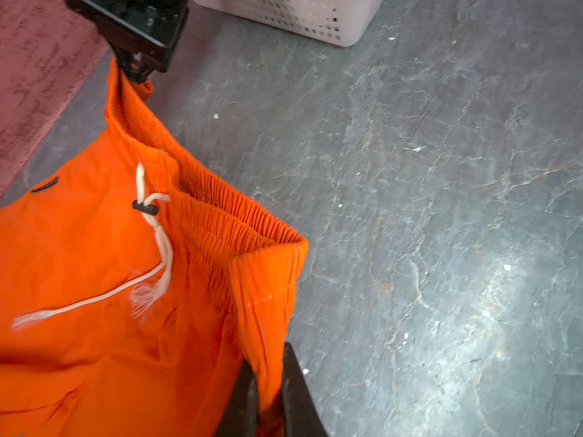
If I drew a straight line from pixel (454,89) to pixel (164,416), how long would it be?
(A) 0.848 metres
(B) 0.424 metres
-> (B)
Work out which of pixel (473,362) and pixel (265,129) is closer to the camera.
(A) pixel (265,129)
(B) pixel (473,362)
-> (B)
How do pixel (454,89) and pixel (460,407) compare, which is closer to the camera?
(A) pixel (454,89)
(B) pixel (460,407)
-> (B)
Report the depth value at pixel (103,181).
(A) 0.169 metres
(B) 0.327 metres
-> (B)
Quick one: depth of pixel (481,207)?
(A) 2.186 metres
(B) 1.053 metres
(C) 0.507 metres
(D) 0.244 metres
-> (D)
